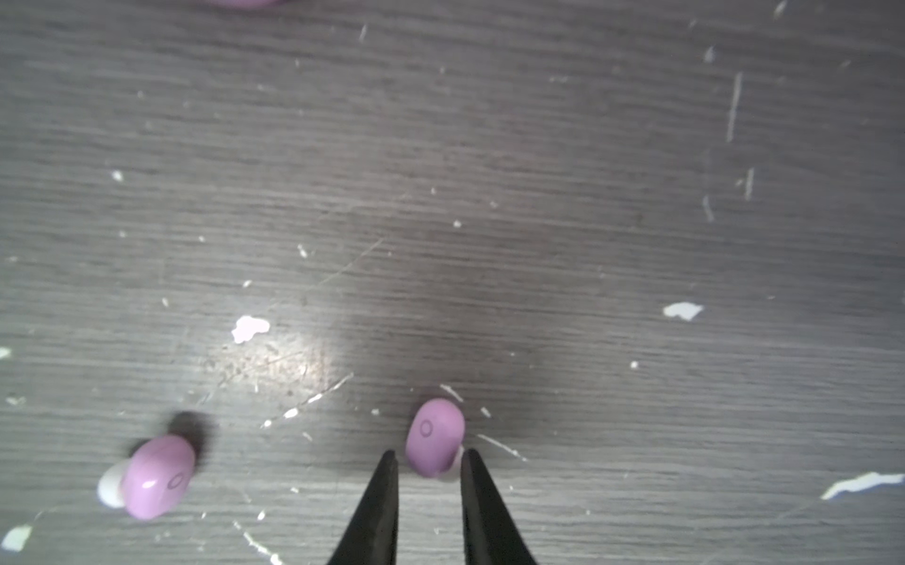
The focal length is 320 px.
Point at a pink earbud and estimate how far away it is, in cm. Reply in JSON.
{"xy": [146, 483], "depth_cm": 8.8}
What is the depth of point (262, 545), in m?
0.110
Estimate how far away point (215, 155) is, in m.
0.083
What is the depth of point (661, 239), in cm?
9.7
